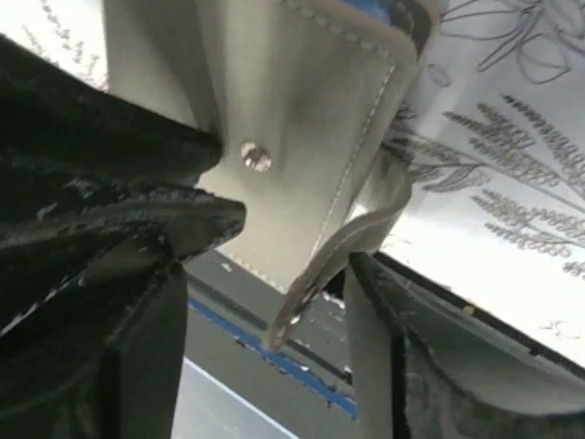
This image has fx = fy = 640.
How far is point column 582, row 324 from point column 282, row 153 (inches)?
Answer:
Around 3.1 inches
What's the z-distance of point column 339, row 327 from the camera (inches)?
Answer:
Around 8.5 inches
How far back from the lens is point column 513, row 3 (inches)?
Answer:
Around 4.3 inches
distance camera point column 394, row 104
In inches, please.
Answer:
Around 4.7 inches
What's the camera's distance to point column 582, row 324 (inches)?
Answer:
Around 5.9 inches
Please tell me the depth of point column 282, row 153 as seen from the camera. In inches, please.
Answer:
Around 5.8 inches
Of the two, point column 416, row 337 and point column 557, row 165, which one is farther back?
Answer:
Point column 557, row 165
